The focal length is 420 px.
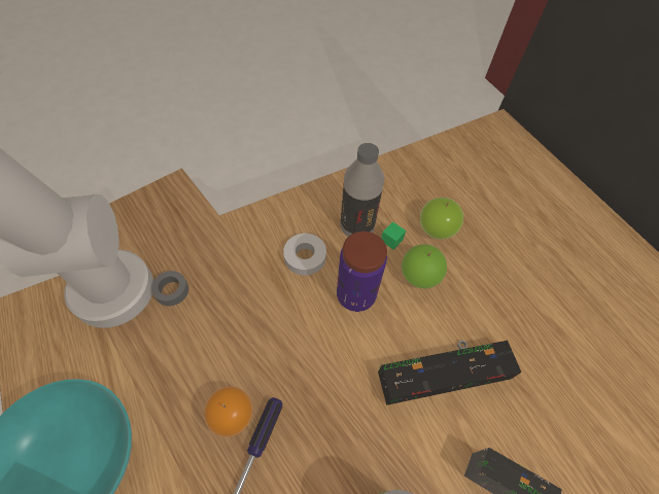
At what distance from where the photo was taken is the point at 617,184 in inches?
29.62

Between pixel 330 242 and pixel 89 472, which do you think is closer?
pixel 89 472

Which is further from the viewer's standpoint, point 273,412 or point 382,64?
point 382,64

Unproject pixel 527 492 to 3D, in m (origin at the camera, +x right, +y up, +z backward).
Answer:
(0.224, -0.278, -0.473)

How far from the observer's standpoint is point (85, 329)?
62.8 centimetres

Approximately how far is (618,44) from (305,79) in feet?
6.057

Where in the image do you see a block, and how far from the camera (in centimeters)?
(392, 235), 70.0 centimeters

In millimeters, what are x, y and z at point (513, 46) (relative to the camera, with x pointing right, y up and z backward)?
(925, 1007, -2102)

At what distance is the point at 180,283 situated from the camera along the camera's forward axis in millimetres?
651

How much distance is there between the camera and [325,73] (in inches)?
92.02

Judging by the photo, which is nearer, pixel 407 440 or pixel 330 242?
pixel 407 440

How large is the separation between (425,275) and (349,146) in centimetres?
150.5

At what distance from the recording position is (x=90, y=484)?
0.518 meters

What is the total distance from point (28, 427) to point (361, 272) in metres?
0.472

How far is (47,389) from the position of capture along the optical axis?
0.536 metres

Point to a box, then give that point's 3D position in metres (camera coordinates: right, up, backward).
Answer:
[447, 372], at (0.161, -0.171, -0.572)

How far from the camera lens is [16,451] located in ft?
1.719

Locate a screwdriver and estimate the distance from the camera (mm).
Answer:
(261, 436), 537 mm

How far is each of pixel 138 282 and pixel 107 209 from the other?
0.439ft

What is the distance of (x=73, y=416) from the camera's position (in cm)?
55.5
